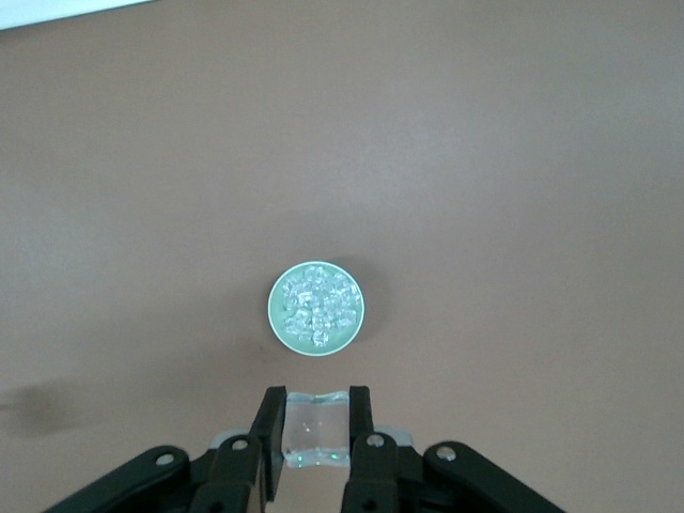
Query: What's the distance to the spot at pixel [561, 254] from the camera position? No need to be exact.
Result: It's 63 cm away.
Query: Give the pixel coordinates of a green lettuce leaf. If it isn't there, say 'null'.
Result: null
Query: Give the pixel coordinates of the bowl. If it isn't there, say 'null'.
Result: [276, 310]
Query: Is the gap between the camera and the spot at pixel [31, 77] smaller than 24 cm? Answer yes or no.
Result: No.
